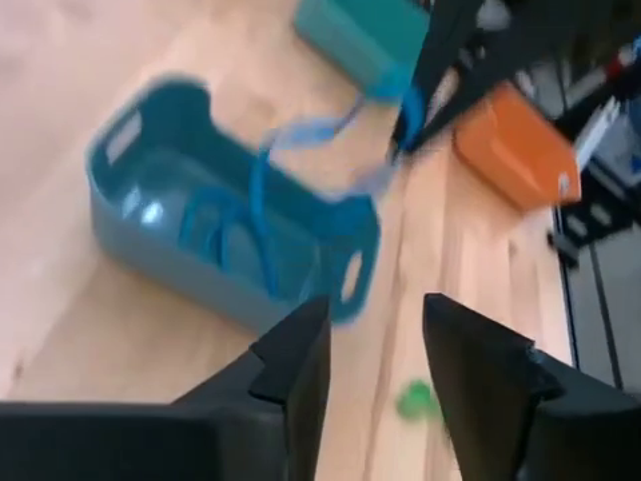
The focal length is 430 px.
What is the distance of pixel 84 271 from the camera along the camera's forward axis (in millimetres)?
228

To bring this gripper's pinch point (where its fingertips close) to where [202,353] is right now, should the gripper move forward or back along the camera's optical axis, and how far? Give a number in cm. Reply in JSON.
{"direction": "forward", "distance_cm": 13.1}

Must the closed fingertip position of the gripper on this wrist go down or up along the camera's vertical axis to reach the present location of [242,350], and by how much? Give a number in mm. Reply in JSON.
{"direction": "down", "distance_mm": 44}

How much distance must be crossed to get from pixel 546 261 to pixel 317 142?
31.1 cm

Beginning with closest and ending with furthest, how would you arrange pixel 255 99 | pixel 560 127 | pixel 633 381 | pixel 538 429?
1. pixel 538 429
2. pixel 255 99
3. pixel 560 127
4. pixel 633 381

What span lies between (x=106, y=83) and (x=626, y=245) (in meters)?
3.538

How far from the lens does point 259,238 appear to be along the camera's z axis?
0.288m

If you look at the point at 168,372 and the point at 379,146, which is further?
the point at 379,146

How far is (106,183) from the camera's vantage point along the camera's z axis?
0.228 m

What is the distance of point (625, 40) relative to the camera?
0.136m

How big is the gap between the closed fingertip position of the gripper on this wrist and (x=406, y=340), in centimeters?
22.7

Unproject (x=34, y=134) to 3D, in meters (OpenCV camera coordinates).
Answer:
(-0.160, -0.059, 0.247)

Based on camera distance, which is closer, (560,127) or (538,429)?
(538,429)

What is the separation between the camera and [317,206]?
293 millimetres

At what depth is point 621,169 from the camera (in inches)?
28.26

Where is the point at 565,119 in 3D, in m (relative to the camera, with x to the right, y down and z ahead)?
(0.352, -0.174, 0.606)

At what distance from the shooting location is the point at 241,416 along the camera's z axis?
4.1 cm

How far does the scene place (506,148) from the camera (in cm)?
55.4

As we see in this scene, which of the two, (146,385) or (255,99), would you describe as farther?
(255,99)

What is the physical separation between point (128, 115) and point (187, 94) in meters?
0.043

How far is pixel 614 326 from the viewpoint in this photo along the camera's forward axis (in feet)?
7.659

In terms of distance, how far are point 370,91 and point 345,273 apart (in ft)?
0.796

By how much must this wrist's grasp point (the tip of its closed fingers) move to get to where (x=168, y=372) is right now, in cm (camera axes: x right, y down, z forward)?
(-9.3, 4.8, 11.8)

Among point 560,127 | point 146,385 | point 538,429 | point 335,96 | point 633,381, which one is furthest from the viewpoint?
point 633,381

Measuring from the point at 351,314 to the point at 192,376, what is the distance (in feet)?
0.298

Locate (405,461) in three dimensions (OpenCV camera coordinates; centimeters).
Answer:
(5.5, 14.3, 27.5)

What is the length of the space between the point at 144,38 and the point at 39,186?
0.491ft
